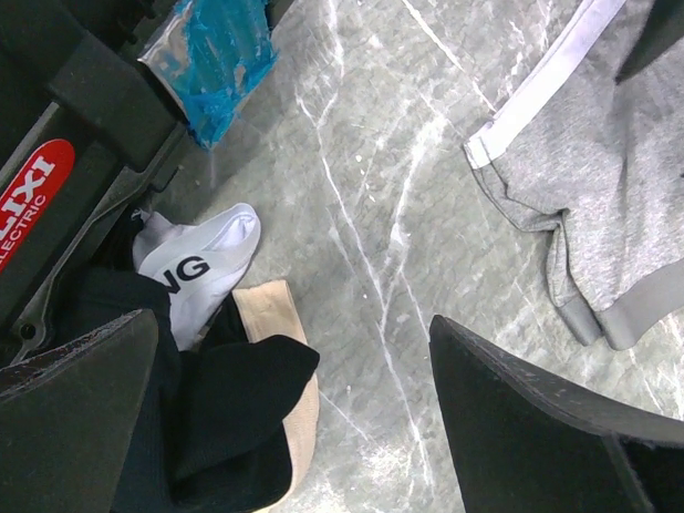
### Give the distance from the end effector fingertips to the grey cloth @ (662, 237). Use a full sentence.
Right now, the grey cloth @ (662, 237) is 0.322 meters from the gripper tips.

